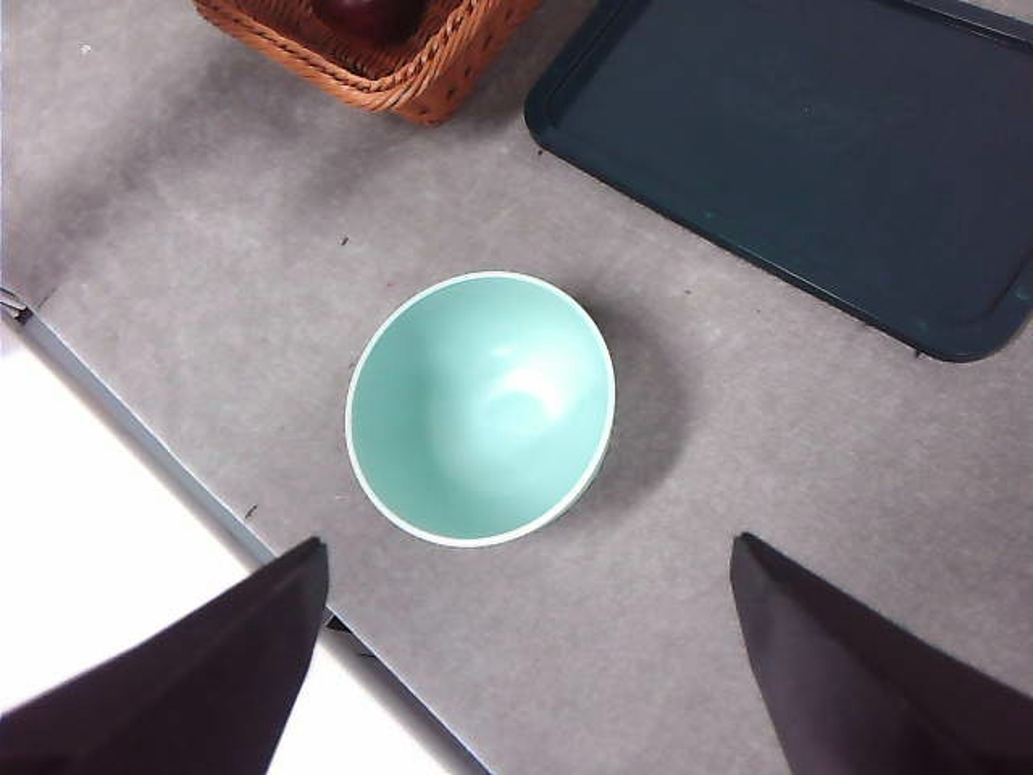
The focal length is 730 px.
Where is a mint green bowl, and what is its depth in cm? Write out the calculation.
Position in the image: (478, 415)
Edge pixels: (480, 273), (480, 544)
Size in pixels = 544 - 273 = 271 px
Real size ≈ 12.3 cm
Distance from the camera = focal length * real size / size in pixels = 730 * 12.3 / 271 = 33.1 cm
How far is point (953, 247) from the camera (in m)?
0.323
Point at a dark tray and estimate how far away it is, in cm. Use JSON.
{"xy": [844, 141], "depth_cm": 35.2}
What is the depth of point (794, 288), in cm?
34.0
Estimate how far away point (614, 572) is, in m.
0.322
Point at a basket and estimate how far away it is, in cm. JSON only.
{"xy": [422, 79], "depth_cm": 35.8}
